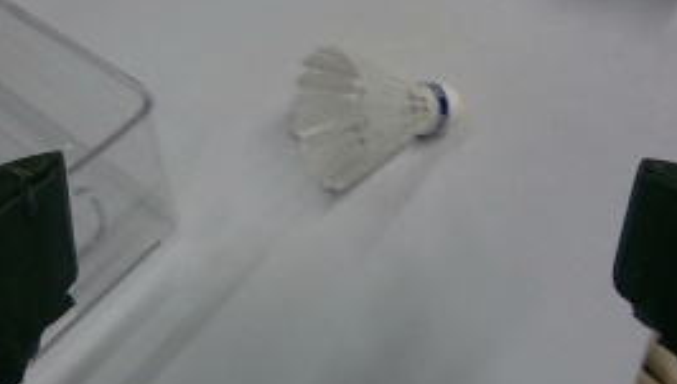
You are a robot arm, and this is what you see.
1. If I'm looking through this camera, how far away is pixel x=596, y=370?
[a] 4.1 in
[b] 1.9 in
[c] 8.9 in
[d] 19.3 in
[c] 8.9 in
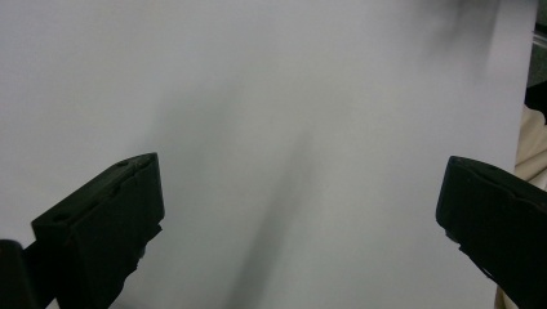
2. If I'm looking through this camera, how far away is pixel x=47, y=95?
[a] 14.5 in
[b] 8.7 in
[b] 8.7 in
